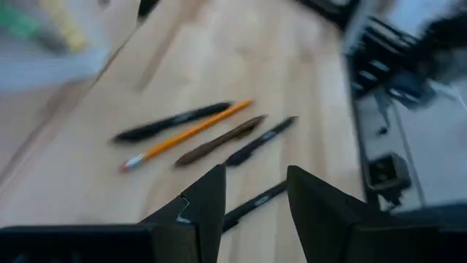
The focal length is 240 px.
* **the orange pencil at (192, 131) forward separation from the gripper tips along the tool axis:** 14.5 cm
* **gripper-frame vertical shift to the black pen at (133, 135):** 2.3 cm down
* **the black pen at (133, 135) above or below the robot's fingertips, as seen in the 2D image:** above
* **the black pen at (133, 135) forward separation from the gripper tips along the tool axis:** 11.4 cm
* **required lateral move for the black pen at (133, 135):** left
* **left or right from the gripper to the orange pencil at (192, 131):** left
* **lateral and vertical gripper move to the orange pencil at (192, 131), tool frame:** 5.7 cm to the left; 3.0 cm down
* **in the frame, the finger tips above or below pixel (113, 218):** above
